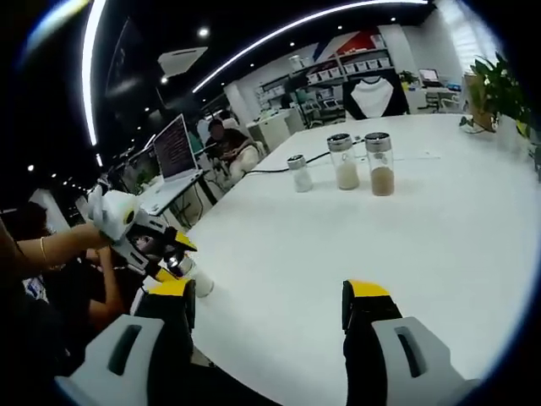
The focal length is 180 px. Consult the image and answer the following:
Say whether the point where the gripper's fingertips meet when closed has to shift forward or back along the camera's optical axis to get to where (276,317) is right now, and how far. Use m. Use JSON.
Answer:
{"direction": "forward", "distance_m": 0.085}

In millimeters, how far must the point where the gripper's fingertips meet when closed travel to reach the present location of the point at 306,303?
129

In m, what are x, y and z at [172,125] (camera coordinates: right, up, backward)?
(-0.408, 0.328, -0.625)

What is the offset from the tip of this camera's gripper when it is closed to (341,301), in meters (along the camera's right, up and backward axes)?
(0.085, -0.075, -0.068)

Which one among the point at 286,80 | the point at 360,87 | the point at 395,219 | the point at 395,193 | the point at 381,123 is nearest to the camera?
the point at 395,219

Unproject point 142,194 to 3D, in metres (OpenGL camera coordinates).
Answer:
(-2.069, 0.144, -2.397)

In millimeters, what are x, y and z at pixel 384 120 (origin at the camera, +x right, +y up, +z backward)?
(628, 446, -739)

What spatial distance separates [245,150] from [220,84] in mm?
4319

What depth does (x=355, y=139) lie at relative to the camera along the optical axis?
646 millimetres

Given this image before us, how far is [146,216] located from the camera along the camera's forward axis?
26.2 cm

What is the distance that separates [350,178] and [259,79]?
5678 millimetres

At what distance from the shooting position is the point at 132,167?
3.500 m

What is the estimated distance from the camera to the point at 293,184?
53.0 centimetres

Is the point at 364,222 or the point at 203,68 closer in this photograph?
the point at 364,222

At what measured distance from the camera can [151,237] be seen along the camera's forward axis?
0.264m

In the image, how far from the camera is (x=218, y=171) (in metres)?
2.168

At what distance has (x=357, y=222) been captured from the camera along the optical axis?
30.2 cm

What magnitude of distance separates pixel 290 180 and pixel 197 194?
2.000 meters

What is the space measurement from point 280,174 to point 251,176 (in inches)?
6.29

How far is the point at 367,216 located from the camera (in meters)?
0.300

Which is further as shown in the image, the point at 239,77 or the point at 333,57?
the point at 239,77

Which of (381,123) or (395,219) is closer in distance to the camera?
(395,219)

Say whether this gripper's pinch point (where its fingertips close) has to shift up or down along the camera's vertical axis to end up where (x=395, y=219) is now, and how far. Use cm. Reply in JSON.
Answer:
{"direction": "up", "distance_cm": 2.6}

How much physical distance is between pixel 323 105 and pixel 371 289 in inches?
185.50

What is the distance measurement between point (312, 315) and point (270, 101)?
18.977 feet

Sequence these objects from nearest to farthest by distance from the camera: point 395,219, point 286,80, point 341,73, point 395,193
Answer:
point 395,219 < point 395,193 < point 286,80 < point 341,73

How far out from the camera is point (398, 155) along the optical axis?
1.374ft
